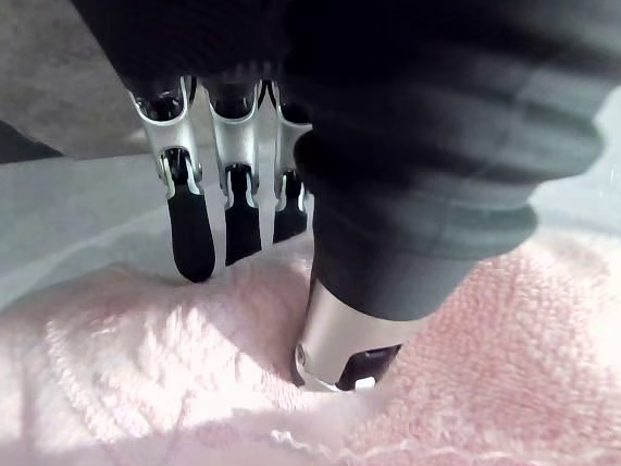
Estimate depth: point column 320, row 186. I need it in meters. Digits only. 0.072
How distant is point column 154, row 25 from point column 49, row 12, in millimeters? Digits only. 79
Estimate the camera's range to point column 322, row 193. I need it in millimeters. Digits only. 72
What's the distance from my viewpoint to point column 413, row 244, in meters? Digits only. 0.071
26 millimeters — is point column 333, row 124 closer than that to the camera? no
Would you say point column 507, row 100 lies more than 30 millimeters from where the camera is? yes
